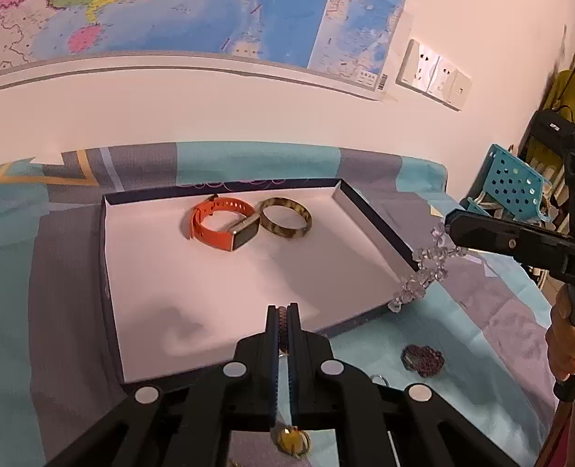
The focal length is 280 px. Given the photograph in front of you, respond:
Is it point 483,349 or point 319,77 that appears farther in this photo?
point 319,77

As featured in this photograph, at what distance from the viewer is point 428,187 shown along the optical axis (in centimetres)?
60.4

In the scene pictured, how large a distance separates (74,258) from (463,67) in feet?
2.38

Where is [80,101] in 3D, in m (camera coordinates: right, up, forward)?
(-0.224, 0.147, 0.224)

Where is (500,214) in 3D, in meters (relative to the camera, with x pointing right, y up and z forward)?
(0.725, 0.069, 0.762)

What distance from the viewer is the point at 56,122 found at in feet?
0.72

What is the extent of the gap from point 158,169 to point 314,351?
0.29m

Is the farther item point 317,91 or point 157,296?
point 317,91

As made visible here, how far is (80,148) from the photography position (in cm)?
25.6

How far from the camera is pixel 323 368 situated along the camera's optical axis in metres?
0.08

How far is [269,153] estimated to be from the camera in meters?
0.38

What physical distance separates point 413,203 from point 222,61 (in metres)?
0.38

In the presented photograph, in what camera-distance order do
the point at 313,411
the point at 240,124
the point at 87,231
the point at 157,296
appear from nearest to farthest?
the point at 313,411 < the point at 157,296 < the point at 87,231 < the point at 240,124

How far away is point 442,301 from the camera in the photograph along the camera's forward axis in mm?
296

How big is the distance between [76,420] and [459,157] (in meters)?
0.90

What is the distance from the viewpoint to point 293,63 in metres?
0.32

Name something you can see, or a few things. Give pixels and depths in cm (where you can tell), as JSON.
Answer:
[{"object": "yellow ring", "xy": [293, 441]}, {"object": "orange watch", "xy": [222, 229]}, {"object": "mottled bangle", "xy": [287, 220]}, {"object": "clear crystal bead bracelet", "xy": [421, 270]}, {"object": "blue crate", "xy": [508, 183], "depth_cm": 70.7}, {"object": "dark purple bead bracelet", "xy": [423, 360]}]

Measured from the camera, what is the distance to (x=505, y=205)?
73.2 cm
